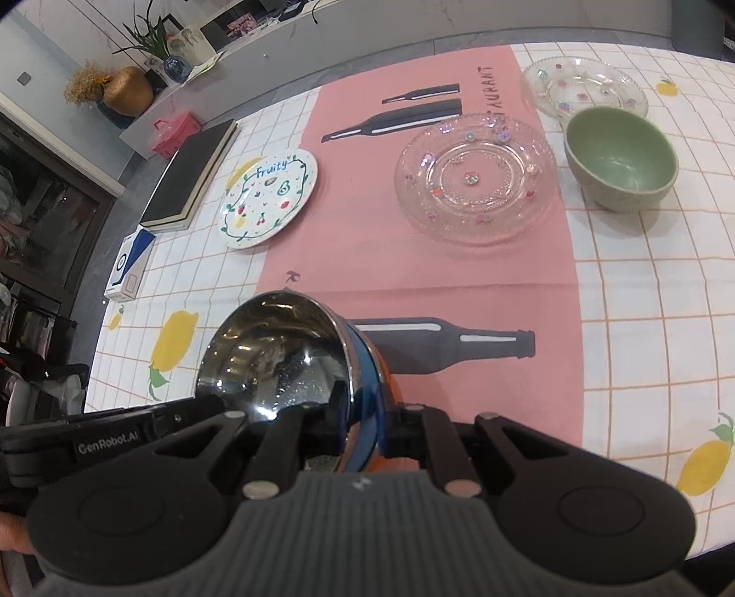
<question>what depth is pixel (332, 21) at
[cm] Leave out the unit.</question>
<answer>106.2</answer>
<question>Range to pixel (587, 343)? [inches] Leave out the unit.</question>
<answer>8.0</answer>
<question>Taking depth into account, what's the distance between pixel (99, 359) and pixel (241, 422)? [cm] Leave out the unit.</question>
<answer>58.1</answer>
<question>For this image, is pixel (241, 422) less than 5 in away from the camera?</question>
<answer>yep</answer>
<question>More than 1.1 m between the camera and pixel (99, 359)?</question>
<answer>nope</answer>
